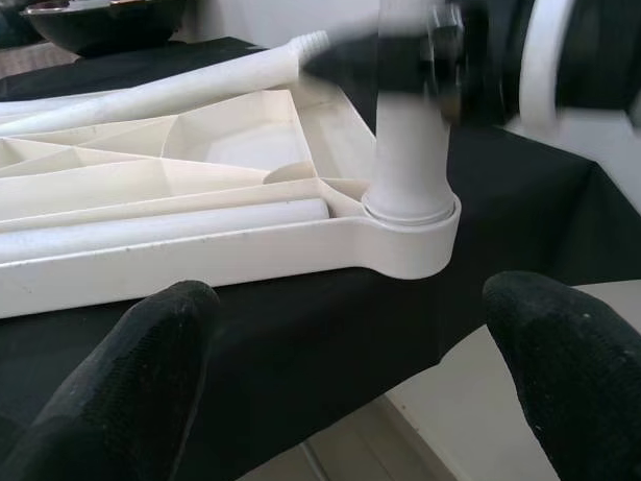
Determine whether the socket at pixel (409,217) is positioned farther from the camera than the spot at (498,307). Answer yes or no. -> yes
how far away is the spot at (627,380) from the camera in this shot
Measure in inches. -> Maybe 2.4 inches.
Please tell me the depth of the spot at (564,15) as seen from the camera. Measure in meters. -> 0.136 meters.
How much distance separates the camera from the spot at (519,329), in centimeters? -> Its depth is about 8.2 centimeters.
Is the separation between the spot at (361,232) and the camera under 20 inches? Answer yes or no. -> yes
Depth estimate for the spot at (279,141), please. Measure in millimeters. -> Somewhere near 408 millimeters.
